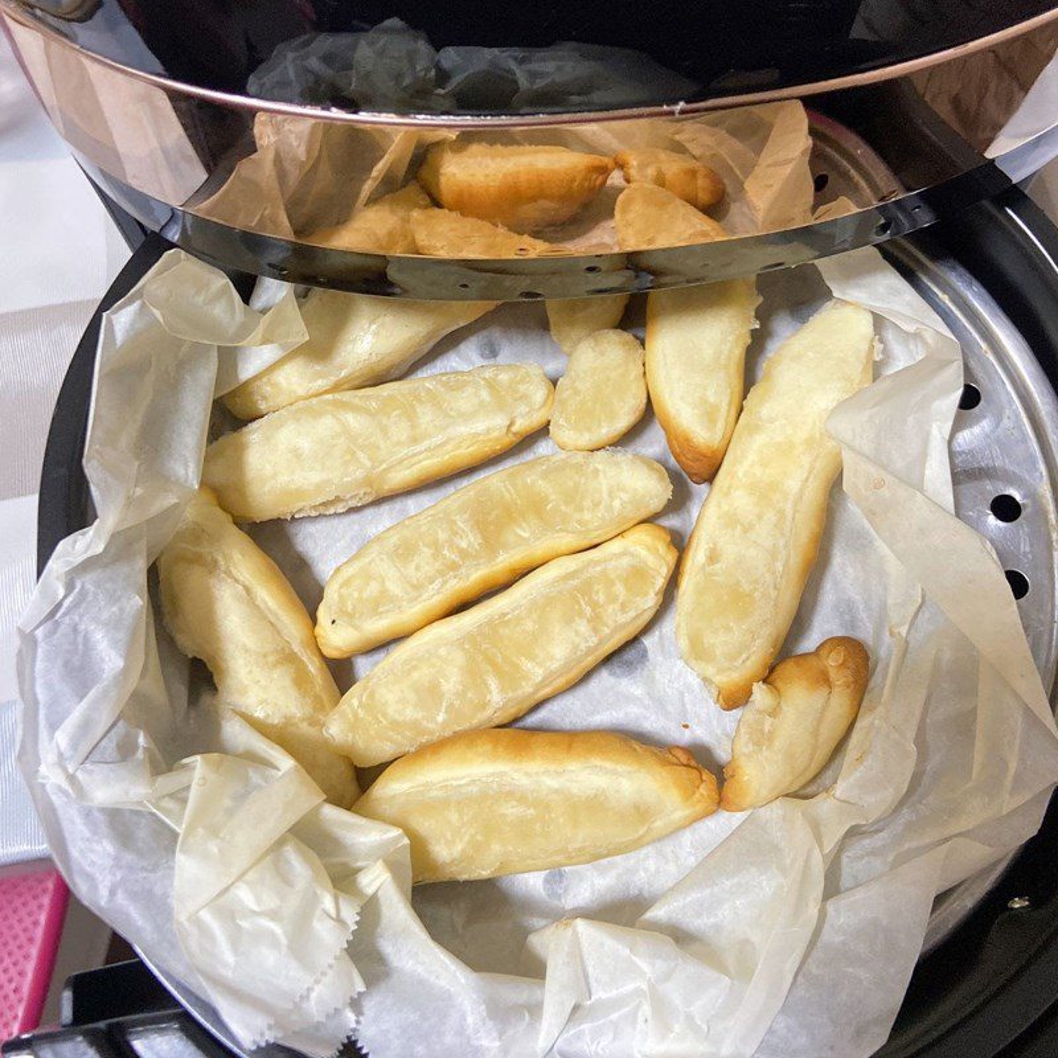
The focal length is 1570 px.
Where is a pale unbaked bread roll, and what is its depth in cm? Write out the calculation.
Position in the image: (767, 504)
Edges: (708, 683), (839, 302)
Span in pixels = √((839 − 708)² + (683 − 302)²) = 403 px
Actual span ≈ 10.5 cm
Depth = focal length × actual span ÷ span in pixels = 1570 × 10.5 ÷ 403 = 40.9 cm
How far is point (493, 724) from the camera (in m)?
0.41
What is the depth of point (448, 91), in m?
0.32
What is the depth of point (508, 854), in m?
0.38
